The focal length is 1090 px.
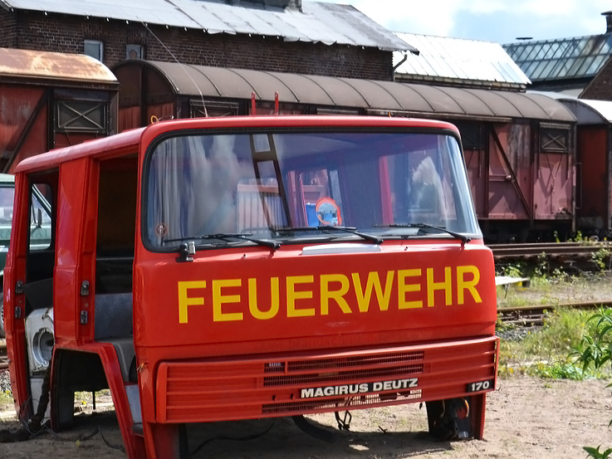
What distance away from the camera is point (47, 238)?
8.71 m

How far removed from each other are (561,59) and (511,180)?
43.2 meters

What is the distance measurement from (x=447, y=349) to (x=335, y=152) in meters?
1.27

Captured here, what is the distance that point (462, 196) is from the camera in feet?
20.9

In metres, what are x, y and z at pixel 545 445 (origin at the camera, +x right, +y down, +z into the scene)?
(1.45, 1.31, 6.68)

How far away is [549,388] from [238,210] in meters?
4.32

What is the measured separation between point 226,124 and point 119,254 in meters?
1.82

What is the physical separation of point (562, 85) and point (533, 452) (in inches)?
2285

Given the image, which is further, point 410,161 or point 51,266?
point 51,266

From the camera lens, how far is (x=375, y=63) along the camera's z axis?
35.0m

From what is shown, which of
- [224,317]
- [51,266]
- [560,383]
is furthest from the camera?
[560,383]

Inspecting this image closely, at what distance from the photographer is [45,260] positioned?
7.74m

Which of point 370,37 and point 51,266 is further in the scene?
point 370,37

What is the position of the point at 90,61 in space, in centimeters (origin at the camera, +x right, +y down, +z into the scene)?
(-350, -273, 1745)

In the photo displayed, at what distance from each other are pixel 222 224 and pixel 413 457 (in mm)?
1788

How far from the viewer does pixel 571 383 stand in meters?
9.33

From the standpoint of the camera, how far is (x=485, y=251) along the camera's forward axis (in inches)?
248

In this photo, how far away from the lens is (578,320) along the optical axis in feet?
41.0

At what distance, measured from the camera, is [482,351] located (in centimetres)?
629

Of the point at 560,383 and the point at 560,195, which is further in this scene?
the point at 560,195

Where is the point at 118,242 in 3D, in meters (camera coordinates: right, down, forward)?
(-1.26, 0.09, 7.22)

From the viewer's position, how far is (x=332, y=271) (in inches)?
226

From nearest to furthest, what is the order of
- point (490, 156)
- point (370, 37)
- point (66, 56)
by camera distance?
point (66, 56) < point (490, 156) < point (370, 37)
